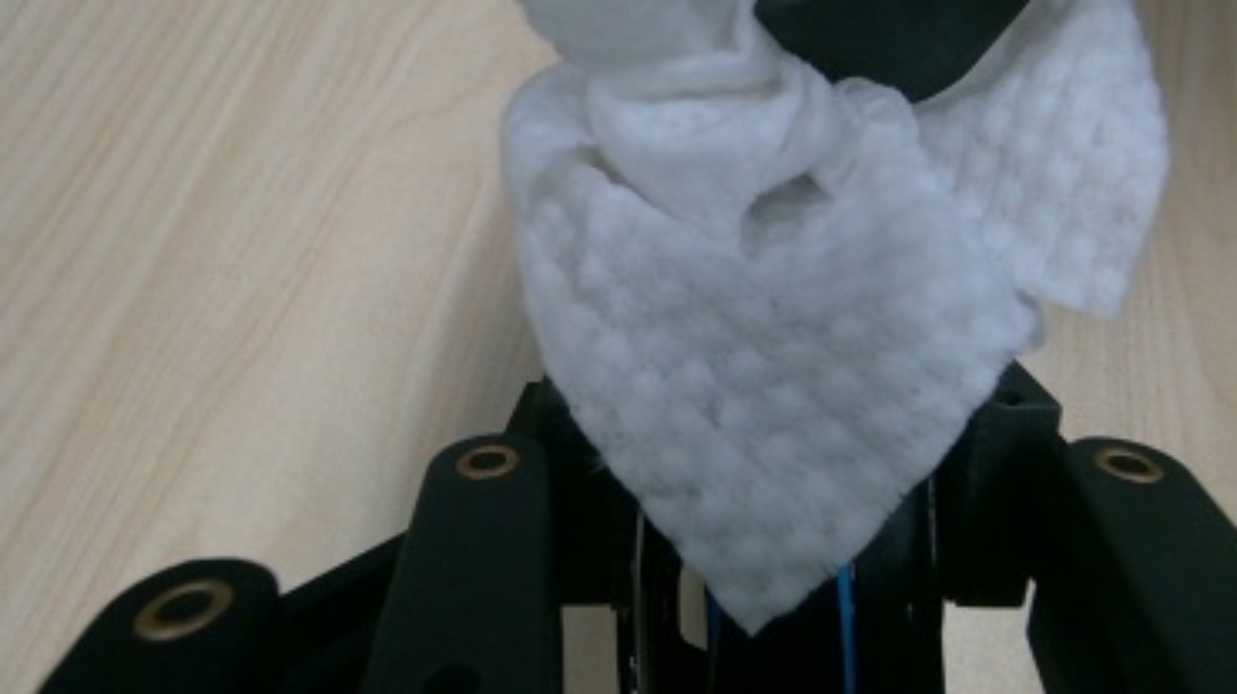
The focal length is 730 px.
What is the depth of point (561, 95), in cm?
6.1
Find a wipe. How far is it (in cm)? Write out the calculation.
Pixel: (776, 377)
Edge pixels: (520, 270), (1154, 213)
Size in pixels = √((1154 - 520)² + (270 - 213)²) = 637 px
Real size ≈ 5.5 cm
Distance = focal length × real size / size in pixels = 730 × 5.5 / 637 = 6.3 cm
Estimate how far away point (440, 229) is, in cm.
15.4
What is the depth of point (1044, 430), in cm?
6.2
